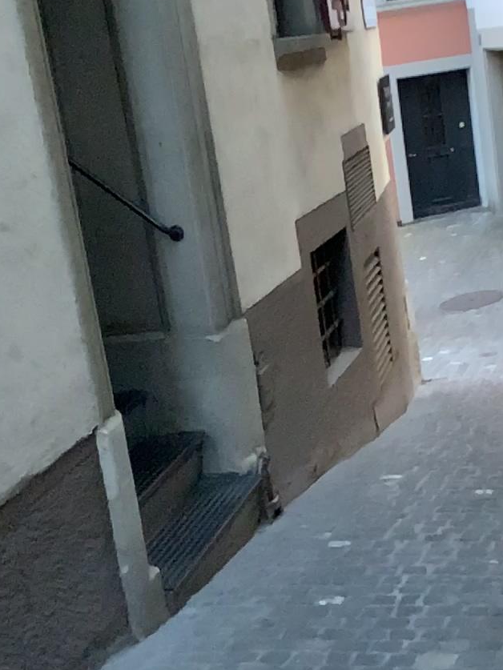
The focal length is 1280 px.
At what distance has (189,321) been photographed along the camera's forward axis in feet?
16.4

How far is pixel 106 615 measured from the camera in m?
3.82

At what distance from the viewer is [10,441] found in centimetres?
329

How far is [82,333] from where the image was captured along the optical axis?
12.3 ft

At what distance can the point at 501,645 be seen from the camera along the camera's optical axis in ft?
11.8

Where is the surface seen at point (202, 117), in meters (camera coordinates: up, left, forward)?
(0.85, 0.19, 4.99)

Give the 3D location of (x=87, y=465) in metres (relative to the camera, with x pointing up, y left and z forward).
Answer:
(-0.38, 0.47, 3.74)

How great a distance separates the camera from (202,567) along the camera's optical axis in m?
4.50

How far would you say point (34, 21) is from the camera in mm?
3714

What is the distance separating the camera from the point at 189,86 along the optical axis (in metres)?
4.93

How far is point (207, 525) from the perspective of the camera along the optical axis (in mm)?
4741
